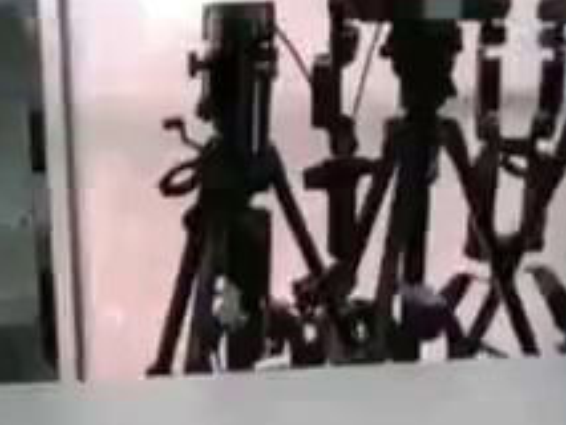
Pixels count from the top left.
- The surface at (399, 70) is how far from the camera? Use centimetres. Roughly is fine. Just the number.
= 126
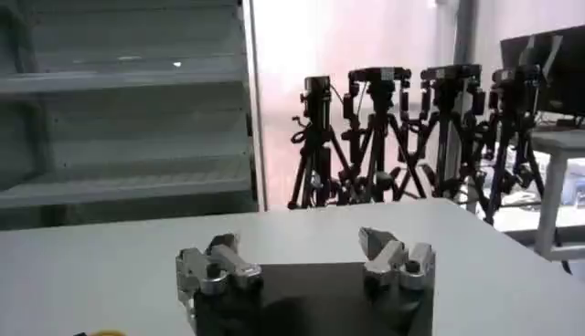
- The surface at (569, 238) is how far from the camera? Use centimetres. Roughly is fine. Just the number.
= 155
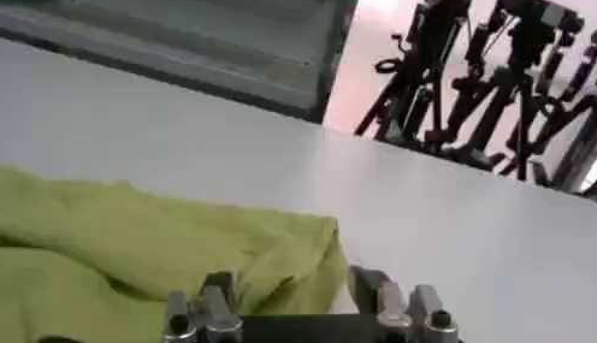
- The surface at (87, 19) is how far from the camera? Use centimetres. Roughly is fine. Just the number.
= 115
